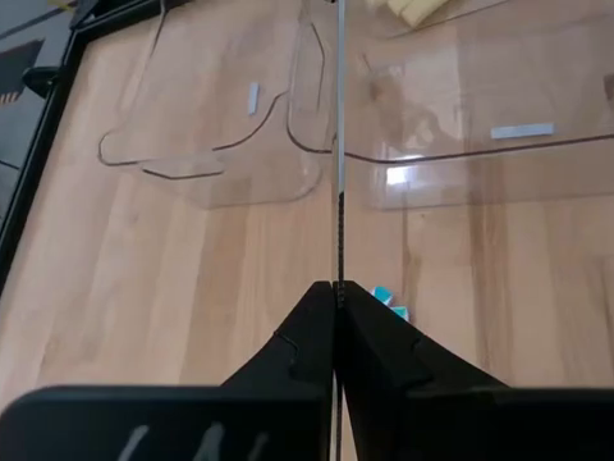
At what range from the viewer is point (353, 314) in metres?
0.09

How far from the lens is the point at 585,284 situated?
0.26 m

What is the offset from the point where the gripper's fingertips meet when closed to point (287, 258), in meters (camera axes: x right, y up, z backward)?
(-0.024, -0.003, -0.238)

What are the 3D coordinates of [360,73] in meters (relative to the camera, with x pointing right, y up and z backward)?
(0.050, 0.147, -0.391)

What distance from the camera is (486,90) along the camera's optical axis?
332 millimetres

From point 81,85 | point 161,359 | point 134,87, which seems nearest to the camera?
point 161,359

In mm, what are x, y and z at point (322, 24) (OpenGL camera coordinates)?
(16, 215, -436)

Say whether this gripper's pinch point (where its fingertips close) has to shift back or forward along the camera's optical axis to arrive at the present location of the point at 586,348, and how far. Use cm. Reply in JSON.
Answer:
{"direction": "forward", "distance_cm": 13.2}

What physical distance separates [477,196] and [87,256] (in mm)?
401

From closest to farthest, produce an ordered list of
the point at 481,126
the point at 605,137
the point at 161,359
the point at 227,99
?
the point at 605,137 < the point at 481,126 < the point at 161,359 < the point at 227,99

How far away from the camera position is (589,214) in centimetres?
26.9

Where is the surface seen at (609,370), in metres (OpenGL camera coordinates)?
(0.170, -0.079, -0.234)

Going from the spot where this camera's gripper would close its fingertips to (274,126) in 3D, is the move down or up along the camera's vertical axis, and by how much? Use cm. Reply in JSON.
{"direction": "up", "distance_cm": 9.2}

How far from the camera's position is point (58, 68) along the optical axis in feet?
1.95

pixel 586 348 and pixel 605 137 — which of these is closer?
pixel 586 348

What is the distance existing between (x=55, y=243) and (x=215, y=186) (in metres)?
0.23

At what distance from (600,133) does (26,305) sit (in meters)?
0.57

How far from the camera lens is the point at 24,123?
2.31 meters

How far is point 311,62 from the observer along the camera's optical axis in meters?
0.42

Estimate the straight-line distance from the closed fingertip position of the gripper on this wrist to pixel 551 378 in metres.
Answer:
0.20

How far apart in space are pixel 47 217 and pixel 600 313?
1.870 feet

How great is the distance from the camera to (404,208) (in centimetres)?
32.2

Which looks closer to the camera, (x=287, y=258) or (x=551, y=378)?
(x=551, y=378)

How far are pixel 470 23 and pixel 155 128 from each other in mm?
350

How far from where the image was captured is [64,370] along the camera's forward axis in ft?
1.32

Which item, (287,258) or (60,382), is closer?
(287,258)

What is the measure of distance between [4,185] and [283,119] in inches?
96.29
